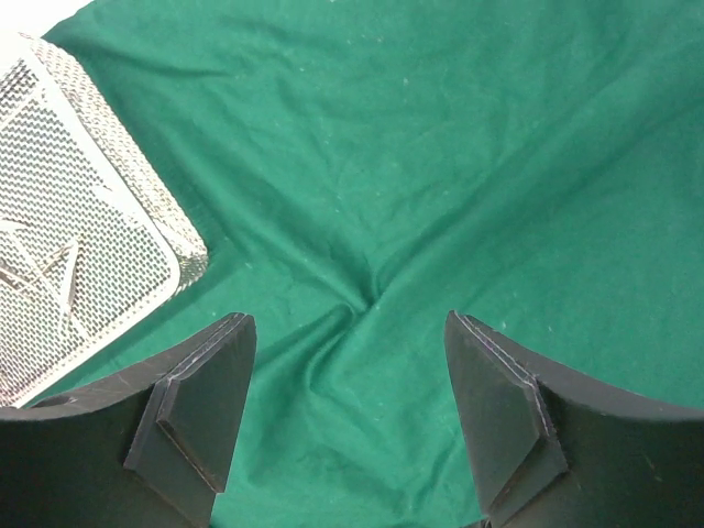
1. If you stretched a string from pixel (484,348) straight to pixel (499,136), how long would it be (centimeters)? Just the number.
25.8
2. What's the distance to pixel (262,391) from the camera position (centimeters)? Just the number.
40.4
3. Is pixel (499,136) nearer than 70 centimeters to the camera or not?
Yes.
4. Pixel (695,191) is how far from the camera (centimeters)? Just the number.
30.7
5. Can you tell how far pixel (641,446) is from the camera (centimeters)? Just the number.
5.0
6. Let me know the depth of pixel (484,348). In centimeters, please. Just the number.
10.7
